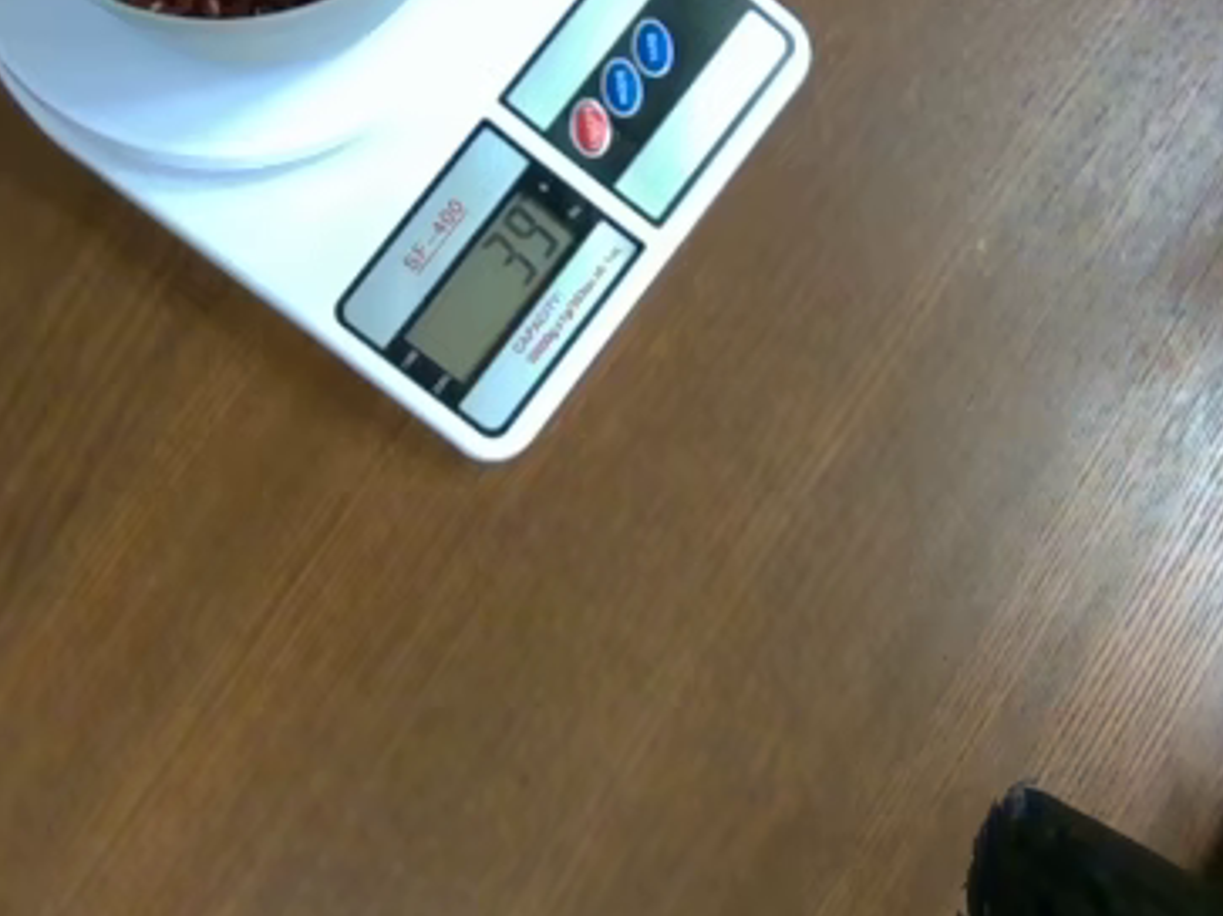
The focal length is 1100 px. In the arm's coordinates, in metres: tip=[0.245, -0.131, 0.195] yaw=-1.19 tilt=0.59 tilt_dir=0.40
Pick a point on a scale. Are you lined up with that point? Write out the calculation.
Scale: pixel (446, 183)
Where the gripper would land: (488, 675)
Offset right in the image ≈ -0.013 m
Offset up in the image ≈ 0.130 m
Image right, in the arm's axes = (cos(yaw), sin(yaw)) = (cos(-1.19), sin(-1.19)) = (0.372, -0.928)
Image up, in the arm's axes = (-sin(yaw), cos(yaw)) = (0.928, 0.372)
Move = offset right × image right + offset up × image up = -0.013 × (0.372, -0.928) + 0.130 × (0.928, 0.372) = (0.116, 0.060) m
Goal = tip + move = (0.245, -0.131) + (0.116, 0.060) = (0.361, -0.071) m
Distance to move = √(0.116² + 0.060²) = 0.131 m
Lined up (within 0.02 m)? 0.131 ≥ 0.02, so no
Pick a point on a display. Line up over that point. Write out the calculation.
Display: pixel (513, 260)
Where the gripper would land: (488, 675)
Offset right in the image ≈ 0.006 m
Offset up in the image ≈ 0.111 m
Image right, in the arm's axes = (cos(yaw), sin(yaw)) = (cos(-1.19), sin(-1.19)) = (0.372, -0.928)
Image up, in the arm's axes = (-sin(yaw), cos(yaw)) = (0.928, 0.372)
Move = offset right × image right + offset up × image up = 0.006 × (0.372, -0.928) + 0.111 × (0.928, 0.372) = (0.105, 0.036) m
Goal = tip + move = (0.245, -0.131) + (0.105, 0.036) = (0.350, -0.095) m
Distance to move = √(0.105² + 0.036²) = 0.111 m
Lined up before the move (within 0.02 m)? 0.111 ≥ 0.02, so no
